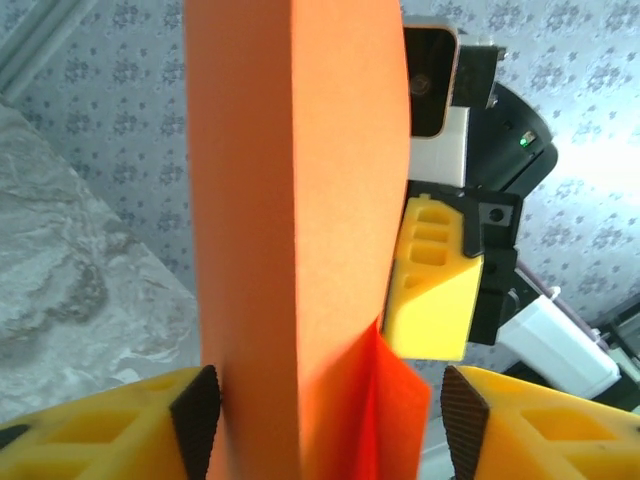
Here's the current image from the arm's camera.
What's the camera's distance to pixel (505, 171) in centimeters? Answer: 23.4 cm
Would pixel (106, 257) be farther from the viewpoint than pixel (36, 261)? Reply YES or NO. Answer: YES
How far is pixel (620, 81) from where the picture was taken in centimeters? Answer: 56.5 cm
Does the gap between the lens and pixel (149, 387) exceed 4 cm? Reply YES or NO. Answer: YES
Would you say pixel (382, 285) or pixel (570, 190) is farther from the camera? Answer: pixel (570, 190)
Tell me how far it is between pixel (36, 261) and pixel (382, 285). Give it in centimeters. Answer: 52.3 cm
